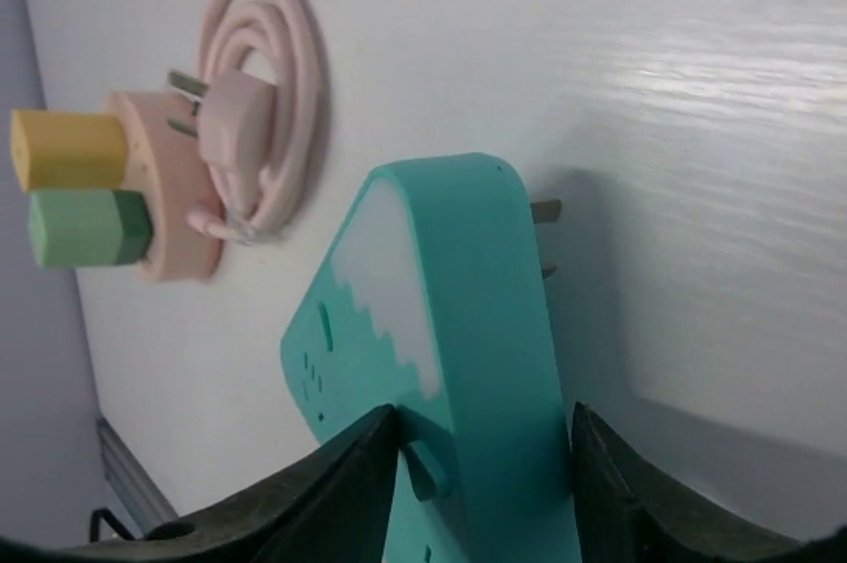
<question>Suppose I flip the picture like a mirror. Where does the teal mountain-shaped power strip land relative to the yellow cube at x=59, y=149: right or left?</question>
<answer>left</answer>
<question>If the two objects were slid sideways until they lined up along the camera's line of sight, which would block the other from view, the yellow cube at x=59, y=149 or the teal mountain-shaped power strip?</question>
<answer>the teal mountain-shaped power strip</answer>
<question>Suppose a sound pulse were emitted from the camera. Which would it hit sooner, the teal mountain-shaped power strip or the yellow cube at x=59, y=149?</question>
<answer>the teal mountain-shaped power strip</answer>
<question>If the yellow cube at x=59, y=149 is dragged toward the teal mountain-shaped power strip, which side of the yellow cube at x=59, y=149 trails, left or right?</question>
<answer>left</answer>
